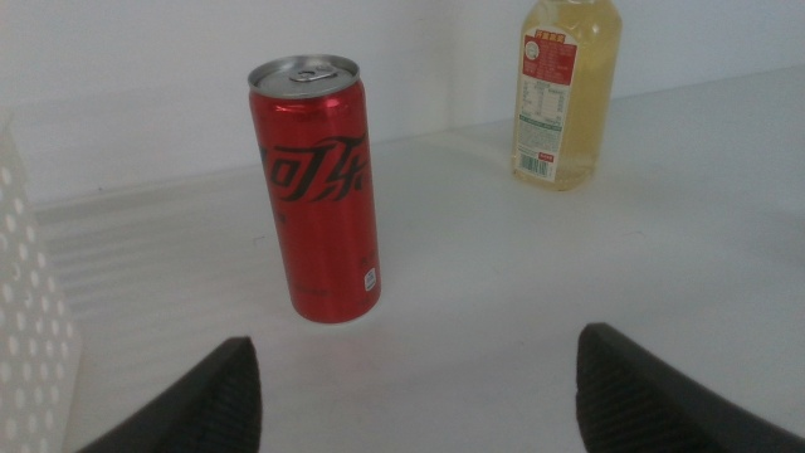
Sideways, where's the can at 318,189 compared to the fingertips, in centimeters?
left by 4.4 cm
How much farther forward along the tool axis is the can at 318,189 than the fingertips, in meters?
0.165 m
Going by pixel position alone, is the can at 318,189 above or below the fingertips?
above
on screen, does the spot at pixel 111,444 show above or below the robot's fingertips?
below
